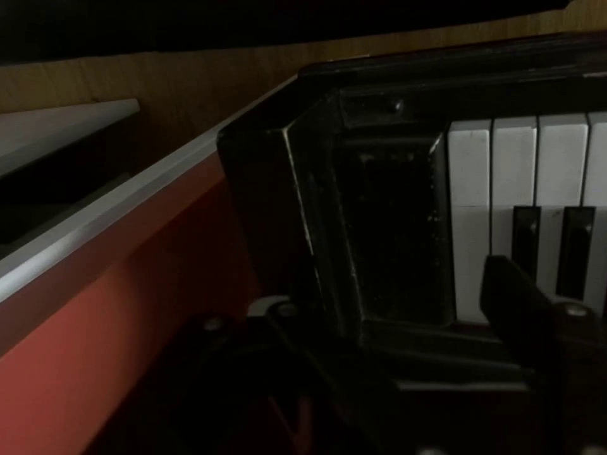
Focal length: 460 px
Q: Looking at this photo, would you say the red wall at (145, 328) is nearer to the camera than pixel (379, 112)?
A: Nope
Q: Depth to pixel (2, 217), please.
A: 126.9 centimetres
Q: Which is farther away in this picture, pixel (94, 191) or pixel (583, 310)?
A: Pixel (94, 191)
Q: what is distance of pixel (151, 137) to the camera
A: 130.8 centimetres
